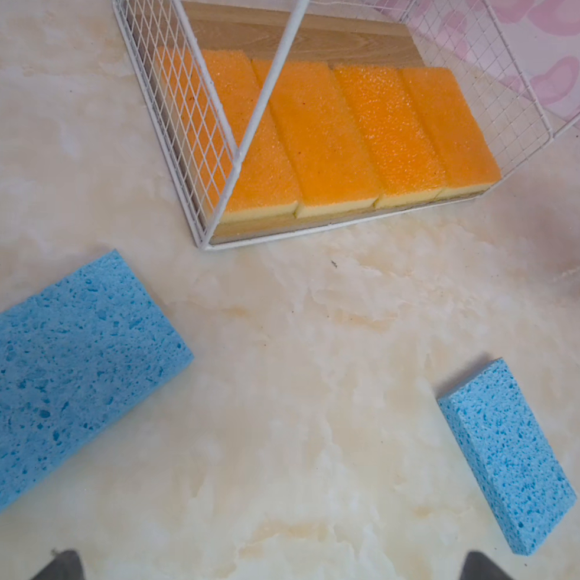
Operator: If I put my fingers on the left side of the blue sponge located at (x=29, y=383), from the camera's view, are they between the blue sponge located at (x=29, y=383) and the orange sponge located at (x=454, y=132)?
(A) yes
(B) no
Robot: B
Operator: Which sideways error, right or left from the camera's view, does the gripper have when the blue sponge located at (x=29, y=383) is the reference?
(A) left
(B) right
Robot: B
Operator: A horizontal line sweeps up the photo from the bottom edge. Which of the blue sponge located at (x=29, y=383) or the orange sponge located at (x=454, y=132) does it touch first?
(A) the blue sponge
(B) the orange sponge
Robot: A
Operator: If grasping right here misses the orange sponge located at (x=454, y=132), was the gripper too far to the left or right in the camera view?
(A) left
(B) right
Robot: A
Operator: For an observer way out past the orange sponge located at (x=454, y=132) and the blue sponge located at (x=29, y=383), facing the camera, which would be the foreground object, the orange sponge located at (x=454, y=132) or the blue sponge located at (x=29, y=383)?
(A) the orange sponge
(B) the blue sponge
Robot: A
